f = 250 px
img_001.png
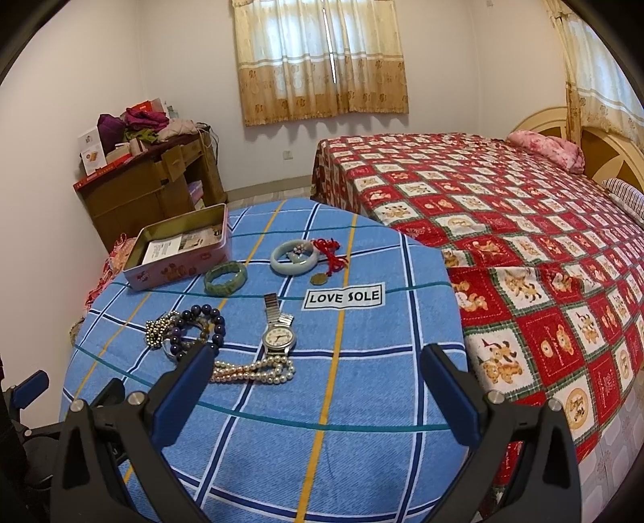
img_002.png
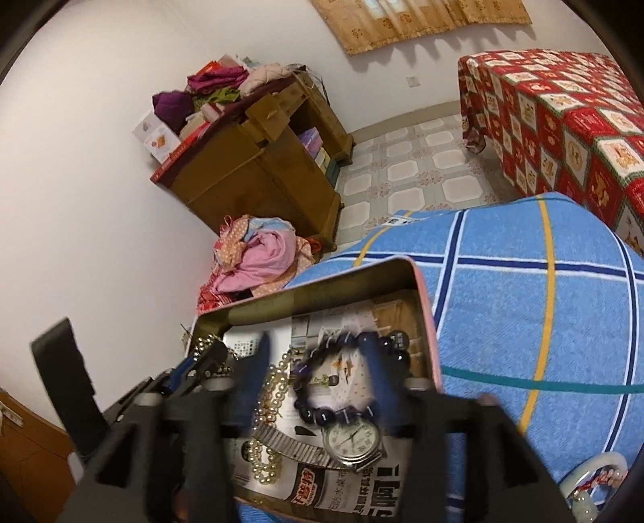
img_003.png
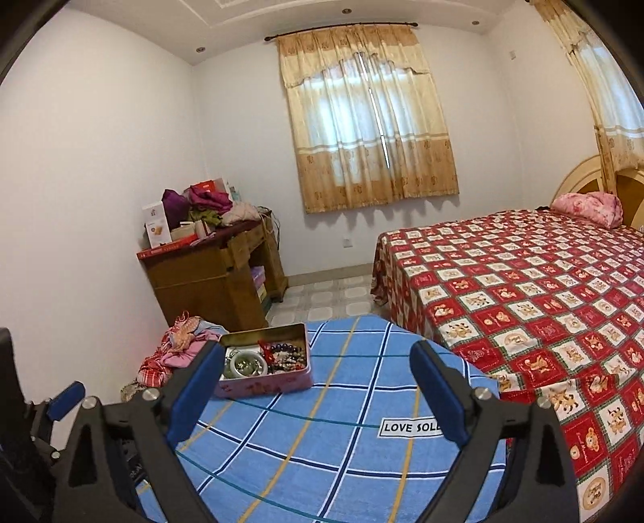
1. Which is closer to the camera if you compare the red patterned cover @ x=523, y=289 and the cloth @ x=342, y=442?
cloth
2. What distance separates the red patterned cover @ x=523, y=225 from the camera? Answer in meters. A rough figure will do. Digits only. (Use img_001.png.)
0.36
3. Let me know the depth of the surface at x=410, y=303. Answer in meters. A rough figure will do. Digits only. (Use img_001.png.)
0.25
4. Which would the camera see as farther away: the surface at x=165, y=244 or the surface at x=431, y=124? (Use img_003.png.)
surface at x=431, y=124
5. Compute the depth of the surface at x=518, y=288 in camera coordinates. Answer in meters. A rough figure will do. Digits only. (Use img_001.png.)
0.25
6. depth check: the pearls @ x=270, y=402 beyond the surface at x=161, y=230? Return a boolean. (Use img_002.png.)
False
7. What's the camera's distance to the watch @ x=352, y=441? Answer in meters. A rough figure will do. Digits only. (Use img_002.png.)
0.12
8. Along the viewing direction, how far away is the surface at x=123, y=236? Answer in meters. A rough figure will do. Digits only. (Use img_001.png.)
1.05
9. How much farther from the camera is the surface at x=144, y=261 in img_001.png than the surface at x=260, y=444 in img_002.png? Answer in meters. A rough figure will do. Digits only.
0.25
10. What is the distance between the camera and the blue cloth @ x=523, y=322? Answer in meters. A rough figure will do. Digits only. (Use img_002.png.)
0.11
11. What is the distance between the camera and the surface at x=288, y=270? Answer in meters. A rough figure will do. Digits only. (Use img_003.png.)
2.50
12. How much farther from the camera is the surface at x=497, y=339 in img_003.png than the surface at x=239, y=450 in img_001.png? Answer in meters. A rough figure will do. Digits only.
0.22
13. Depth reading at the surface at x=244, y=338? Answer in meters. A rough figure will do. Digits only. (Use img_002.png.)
0.23
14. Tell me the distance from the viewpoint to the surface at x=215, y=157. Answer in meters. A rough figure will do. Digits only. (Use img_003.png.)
2.12
